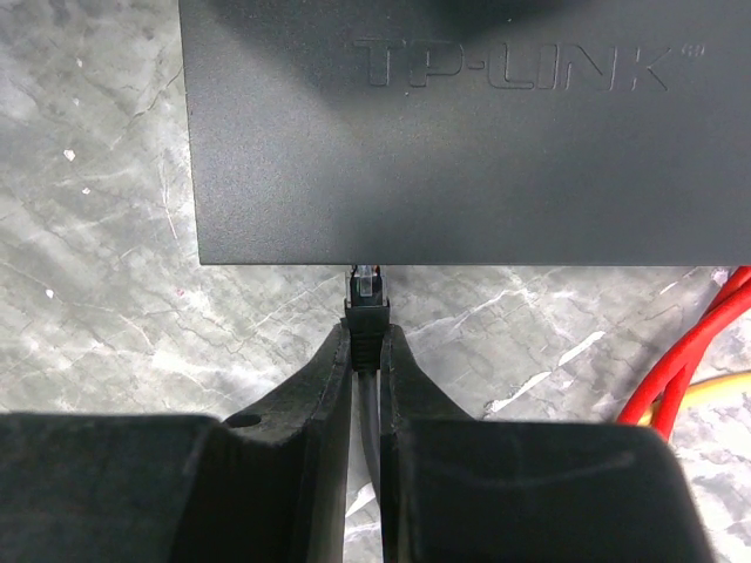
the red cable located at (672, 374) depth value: 14.2 cm
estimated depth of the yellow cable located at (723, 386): 16.1 cm
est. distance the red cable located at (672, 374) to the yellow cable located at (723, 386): 3.6 cm
